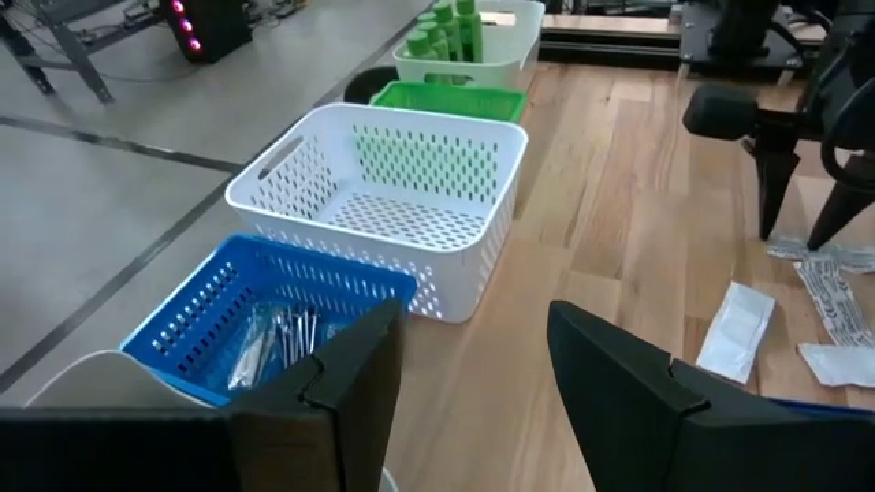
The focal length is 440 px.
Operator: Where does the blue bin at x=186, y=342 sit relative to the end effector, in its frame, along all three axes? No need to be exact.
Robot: left: 18 centimeters, down: 10 centimeters, forward: 16 centimeters
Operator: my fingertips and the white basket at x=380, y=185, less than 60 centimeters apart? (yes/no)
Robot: yes
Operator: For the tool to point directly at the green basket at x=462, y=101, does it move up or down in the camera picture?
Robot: up
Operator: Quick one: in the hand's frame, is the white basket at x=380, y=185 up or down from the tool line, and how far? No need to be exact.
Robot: down: 3 centimeters
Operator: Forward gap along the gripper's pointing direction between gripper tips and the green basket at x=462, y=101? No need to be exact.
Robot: 39 centimeters
